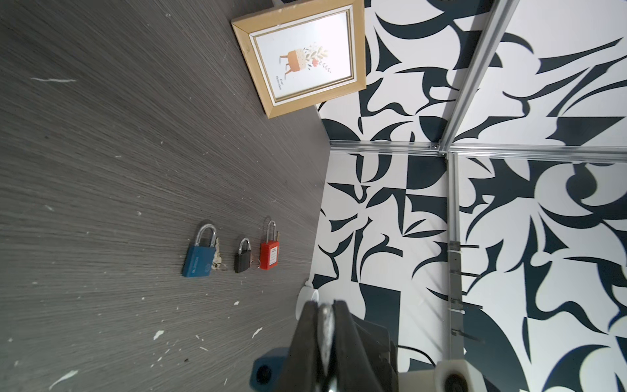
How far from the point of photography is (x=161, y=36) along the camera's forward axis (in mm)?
229

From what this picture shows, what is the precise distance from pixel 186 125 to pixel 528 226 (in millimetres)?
913

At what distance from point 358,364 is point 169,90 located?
28.9cm

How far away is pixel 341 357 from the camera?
6.5 cm

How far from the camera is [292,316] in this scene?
0.629 metres

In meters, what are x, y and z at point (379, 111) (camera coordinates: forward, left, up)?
(0.704, -0.215, 0.258)

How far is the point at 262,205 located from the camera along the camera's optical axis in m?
0.435

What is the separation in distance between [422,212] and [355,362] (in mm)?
786

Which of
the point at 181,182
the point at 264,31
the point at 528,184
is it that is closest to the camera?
the point at 181,182

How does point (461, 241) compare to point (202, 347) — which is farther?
point (461, 241)

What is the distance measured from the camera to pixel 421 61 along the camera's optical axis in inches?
20.31

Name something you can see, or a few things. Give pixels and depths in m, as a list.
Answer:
- blue lock (198, 260): 0.286 m

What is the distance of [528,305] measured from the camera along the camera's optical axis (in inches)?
23.80

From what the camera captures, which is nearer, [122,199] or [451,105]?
[122,199]

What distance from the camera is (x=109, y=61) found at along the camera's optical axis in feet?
0.630

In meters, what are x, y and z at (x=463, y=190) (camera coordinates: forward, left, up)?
(0.738, -0.515, 0.020)

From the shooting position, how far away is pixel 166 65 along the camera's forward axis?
0.238 metres

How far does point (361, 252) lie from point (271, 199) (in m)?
0.442
